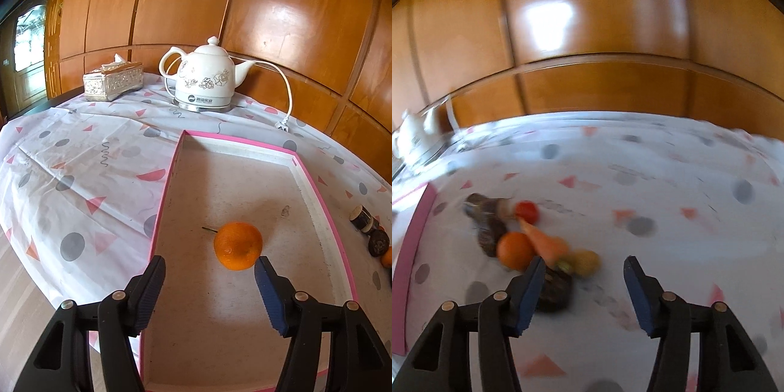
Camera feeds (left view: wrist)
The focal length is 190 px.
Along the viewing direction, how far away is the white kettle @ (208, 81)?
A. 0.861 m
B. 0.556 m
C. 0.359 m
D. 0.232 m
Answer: C. 0.359 m
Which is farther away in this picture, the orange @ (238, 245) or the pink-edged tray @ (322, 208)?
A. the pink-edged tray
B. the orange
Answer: A. the pink-edged tray
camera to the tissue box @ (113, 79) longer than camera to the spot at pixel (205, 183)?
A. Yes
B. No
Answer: A. Yes
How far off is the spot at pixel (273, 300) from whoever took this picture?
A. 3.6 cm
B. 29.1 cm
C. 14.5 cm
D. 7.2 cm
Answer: D. 7.2 cm
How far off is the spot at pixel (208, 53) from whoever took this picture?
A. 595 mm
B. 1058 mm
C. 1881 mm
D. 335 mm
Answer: D. 335 mm
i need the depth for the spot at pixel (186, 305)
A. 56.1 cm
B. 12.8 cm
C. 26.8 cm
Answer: B. 12.8 cm
